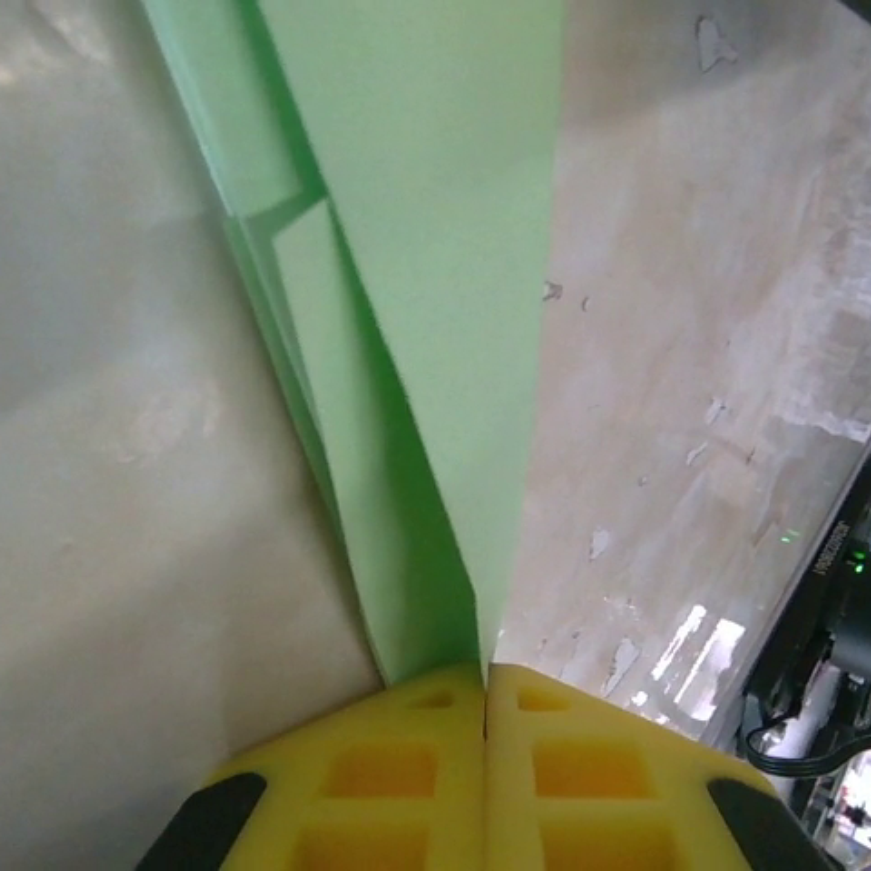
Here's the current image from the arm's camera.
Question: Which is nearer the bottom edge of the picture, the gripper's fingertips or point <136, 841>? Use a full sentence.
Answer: Point <136, 841> is nearer the bottom of the picture than the gripper's fingertips.

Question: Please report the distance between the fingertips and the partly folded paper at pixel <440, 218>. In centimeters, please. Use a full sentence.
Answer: The separation between the fingertips and the partly folded paper at pixel <440, 218> measures 6.2 centimeters.

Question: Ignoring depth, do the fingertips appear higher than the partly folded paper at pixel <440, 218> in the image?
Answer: No.

